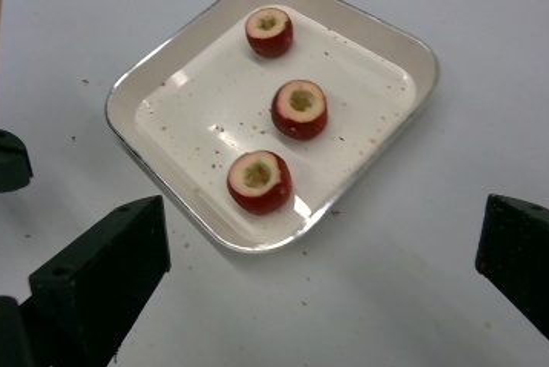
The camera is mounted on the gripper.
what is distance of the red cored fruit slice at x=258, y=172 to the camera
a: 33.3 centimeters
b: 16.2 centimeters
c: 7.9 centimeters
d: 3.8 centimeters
b
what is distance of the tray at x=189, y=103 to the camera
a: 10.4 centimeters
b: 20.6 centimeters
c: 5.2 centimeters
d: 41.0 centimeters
b
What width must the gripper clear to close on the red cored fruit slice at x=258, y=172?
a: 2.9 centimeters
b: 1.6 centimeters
a
